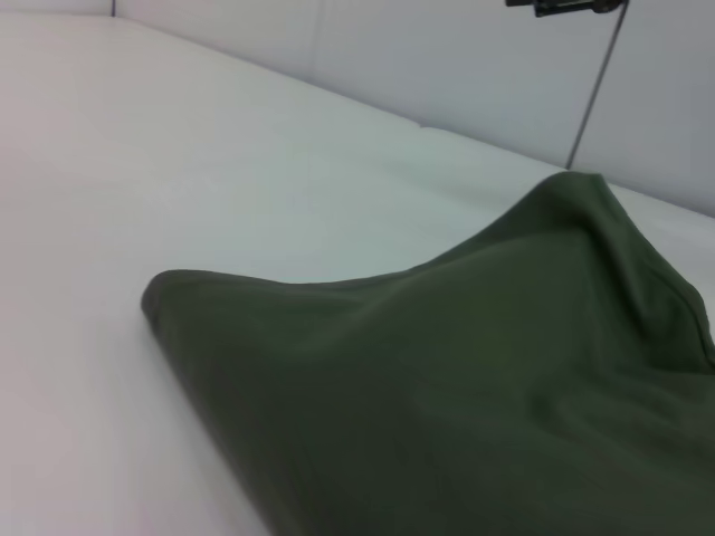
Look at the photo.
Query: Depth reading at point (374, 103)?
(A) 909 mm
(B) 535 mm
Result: A
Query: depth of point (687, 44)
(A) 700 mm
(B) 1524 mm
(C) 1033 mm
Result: A
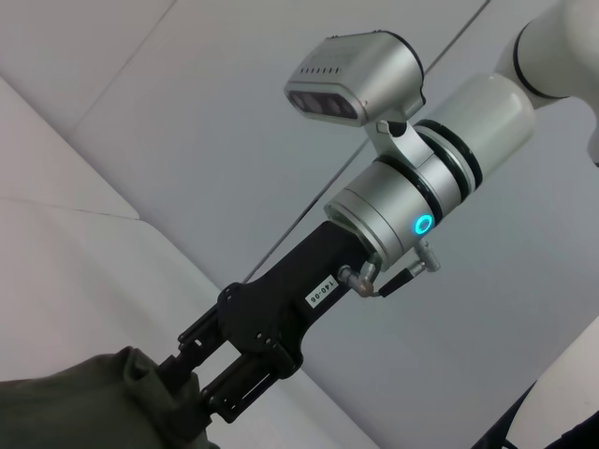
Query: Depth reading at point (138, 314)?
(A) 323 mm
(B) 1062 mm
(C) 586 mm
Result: C
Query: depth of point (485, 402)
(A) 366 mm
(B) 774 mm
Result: B
